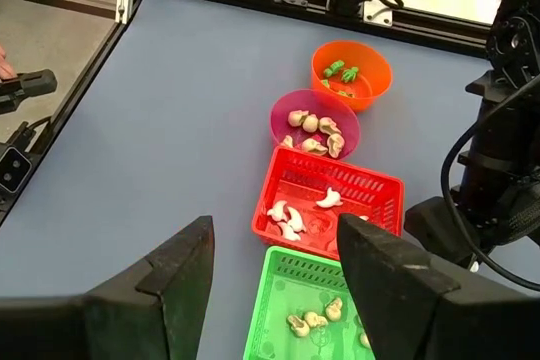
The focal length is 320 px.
Question: Estimate the sideways and vertical offset of the green basket located at (x=301, y=284) from the gripper's line of sight. Report lengths in millimeters. Don't use digits.
Answer: Fifty-one millimetres to the right; one hundred seventy-six millimetres down

Question: Exercise: find the lateral displacement from the fingertips to the pink round bowl located at (x=310, y=100). Report lengths in millimeters. Don't use digits.
Answer: Seventy-nine millimetres to the right

Question: Would the green basket located at (x=301, y=284) remain out ahead of the end effector after it moves 400 millimetres forward? Reply YES or NO.
Answer: NO

